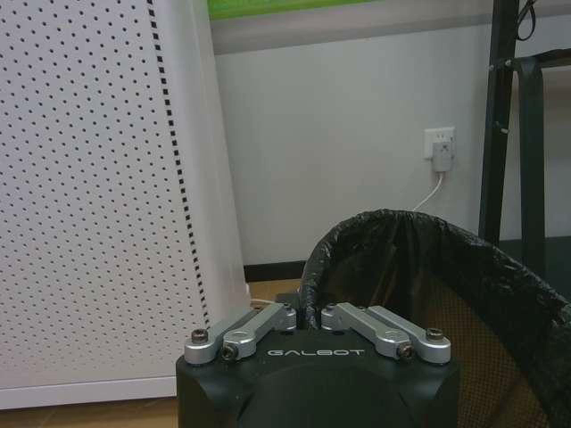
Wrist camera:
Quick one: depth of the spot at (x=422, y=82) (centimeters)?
96.8

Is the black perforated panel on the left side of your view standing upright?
The perforated panel on the left is upright, but it is white, not black.

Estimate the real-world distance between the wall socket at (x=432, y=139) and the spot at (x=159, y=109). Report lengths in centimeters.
79.6

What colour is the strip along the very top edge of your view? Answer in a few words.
Bright green

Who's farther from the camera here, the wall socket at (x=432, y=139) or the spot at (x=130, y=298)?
wall socket at (x=432, y=139)

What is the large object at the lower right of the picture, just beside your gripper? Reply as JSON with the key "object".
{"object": "trash bin with a bag liner"}

